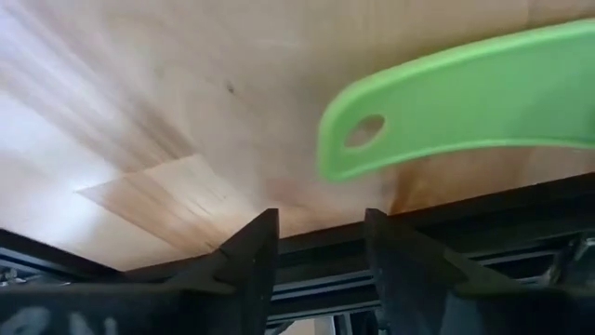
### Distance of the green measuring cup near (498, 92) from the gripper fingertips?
0.065 metres

